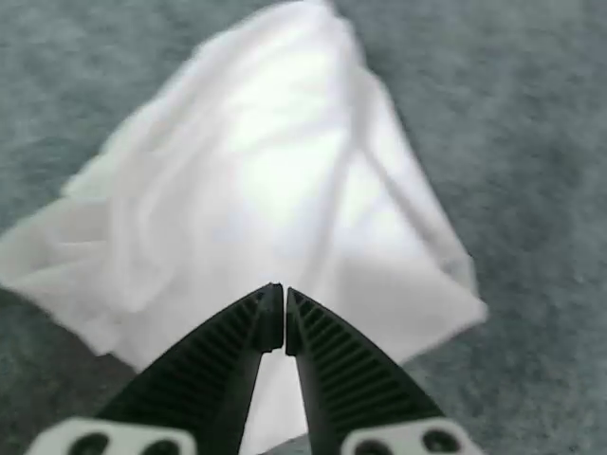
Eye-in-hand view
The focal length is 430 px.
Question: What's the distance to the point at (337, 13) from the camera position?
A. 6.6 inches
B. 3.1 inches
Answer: A. 6.6 inches

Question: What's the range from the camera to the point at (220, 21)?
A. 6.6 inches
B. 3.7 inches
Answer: A. 6.6 inches

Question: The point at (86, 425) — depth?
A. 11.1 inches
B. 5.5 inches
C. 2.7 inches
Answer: C. 2.7 inches

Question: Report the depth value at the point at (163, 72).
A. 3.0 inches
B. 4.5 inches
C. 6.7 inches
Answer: C. 6.7 inches

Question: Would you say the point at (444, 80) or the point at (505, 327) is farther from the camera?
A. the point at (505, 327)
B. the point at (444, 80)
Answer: A. the point at (505, 327)

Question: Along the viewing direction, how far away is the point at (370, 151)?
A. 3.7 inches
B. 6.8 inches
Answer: B. 6.8 inches

